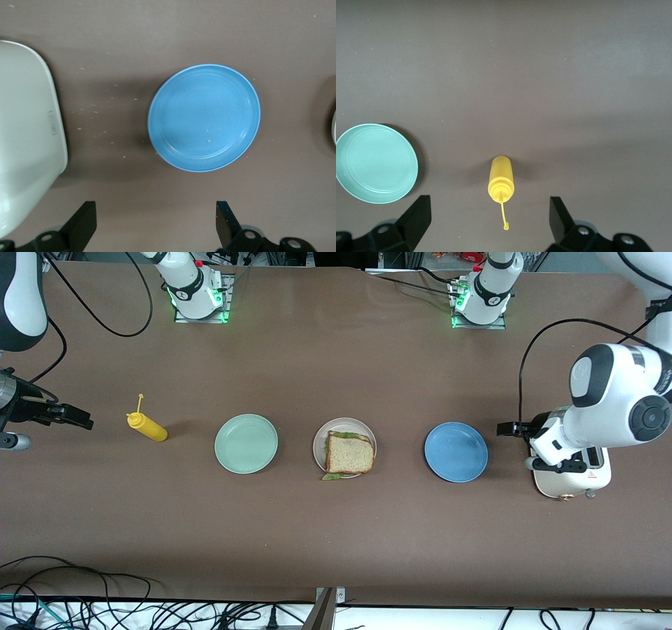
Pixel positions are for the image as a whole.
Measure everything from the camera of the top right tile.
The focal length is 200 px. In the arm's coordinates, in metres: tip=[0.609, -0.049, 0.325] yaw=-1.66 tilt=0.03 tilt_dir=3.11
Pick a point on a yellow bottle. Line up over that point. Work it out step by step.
Yellow bottle: at (501, 181)
Spot straight below the gripper: (499, 131)
Gap right in the picture ~ 0.004 m
Gap up in the picture ~ -0.065 m
Picture right, in the arm's axes = (cos(yaw), sin(yaw)) = (cos(-1.66), sin(-1.66)) = (-0.089, -0.996)
Picture up, in the arm's axes = (-sin(yaw), cos(yaw)) = (0.996, -0.089)
Move = gap right * picture right + gap up * picture up = 0.004 * (-0.089, -0.996) + (-0.065) * (0.996, -0.089) = (-0.065, 0.002) m
Target = tip + move = (0.609, -0.049) + (-0.065, 0.002) = (0.544, -0.047) m
Length of the move = sqrt((-0.065)**2 + 0.002**2) = 0.065 m
Lined up already (within 0.02 m)? 0.065 >= 0.02, so no
